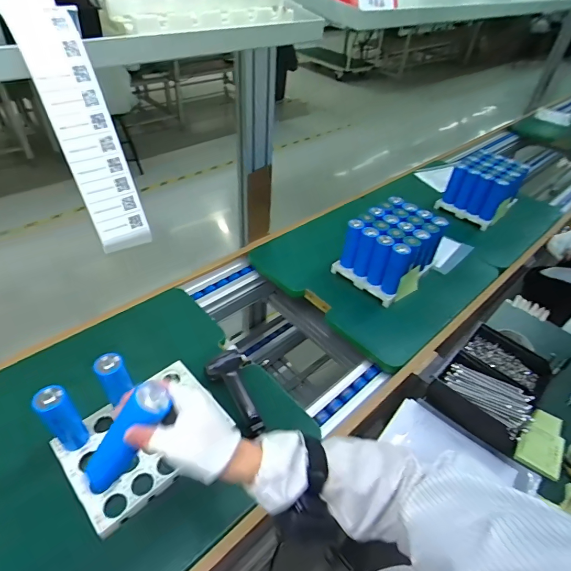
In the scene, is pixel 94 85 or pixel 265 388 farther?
pixel 265 388

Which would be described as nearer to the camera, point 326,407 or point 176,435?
point 176,435

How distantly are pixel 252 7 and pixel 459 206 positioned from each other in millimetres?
909

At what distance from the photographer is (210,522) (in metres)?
0.720

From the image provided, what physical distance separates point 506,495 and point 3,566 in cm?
74.5

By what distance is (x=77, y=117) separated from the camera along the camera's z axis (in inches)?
15.05

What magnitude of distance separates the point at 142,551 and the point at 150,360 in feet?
1.118

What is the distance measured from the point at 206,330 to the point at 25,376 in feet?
1.119

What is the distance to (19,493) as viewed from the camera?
0.648 m

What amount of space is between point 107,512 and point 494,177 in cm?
120.7

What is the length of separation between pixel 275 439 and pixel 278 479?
0.153 feet

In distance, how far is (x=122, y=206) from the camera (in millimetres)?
433

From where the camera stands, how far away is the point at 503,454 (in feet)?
2.224

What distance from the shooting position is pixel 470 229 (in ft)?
3.746

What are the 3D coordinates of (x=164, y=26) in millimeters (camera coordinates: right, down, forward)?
(-141, -302, 442)

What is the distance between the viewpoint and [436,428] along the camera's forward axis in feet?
2.313

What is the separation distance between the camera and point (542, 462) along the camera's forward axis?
0.663 meters

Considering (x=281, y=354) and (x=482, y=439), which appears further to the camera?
(x=281, y=354)

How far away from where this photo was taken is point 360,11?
0.641m

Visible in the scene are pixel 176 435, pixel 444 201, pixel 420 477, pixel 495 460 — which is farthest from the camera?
pixel 444 201

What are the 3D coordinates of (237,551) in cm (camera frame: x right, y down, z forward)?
(-10.2, 56.1, 79.7)

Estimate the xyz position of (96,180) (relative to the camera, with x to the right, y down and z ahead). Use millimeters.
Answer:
(-204, -113, 409)

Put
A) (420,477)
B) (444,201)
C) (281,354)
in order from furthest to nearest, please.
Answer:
(281,354), (444,201), (420,477)
